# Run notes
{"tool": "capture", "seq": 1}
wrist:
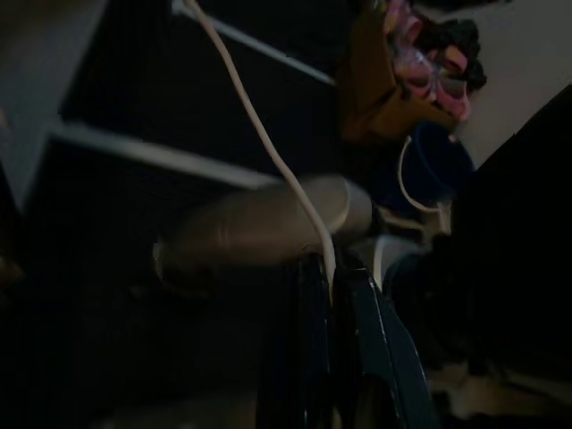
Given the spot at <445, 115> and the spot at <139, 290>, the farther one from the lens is the spot at <445, 115>.
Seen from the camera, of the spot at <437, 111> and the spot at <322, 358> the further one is the spot at <437, 111>.
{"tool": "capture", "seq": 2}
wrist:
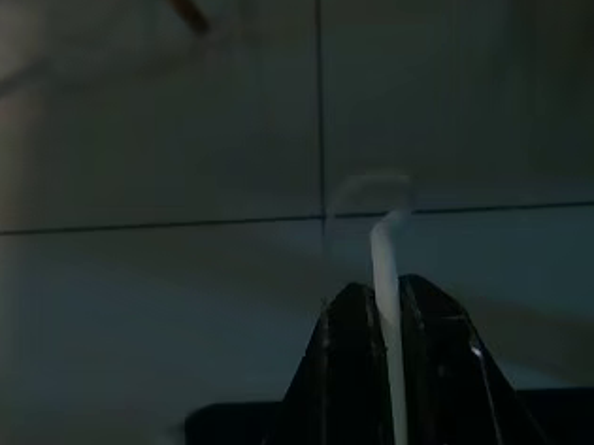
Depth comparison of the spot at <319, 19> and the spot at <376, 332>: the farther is the spot at <319, 19>.
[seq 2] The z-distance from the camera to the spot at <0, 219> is 0.86 m.
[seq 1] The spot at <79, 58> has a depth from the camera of 1.00 m.
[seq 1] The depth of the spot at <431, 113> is 1.21 m.
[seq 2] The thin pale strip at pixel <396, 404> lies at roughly 0.08 m from the camera.
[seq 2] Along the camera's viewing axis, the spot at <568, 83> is 0.86 m out.
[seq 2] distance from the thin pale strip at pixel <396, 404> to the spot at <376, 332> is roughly 0.01 m
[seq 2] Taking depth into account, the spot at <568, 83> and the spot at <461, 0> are 0.17 m apart.
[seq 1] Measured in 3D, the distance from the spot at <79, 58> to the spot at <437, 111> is 1.11 m.
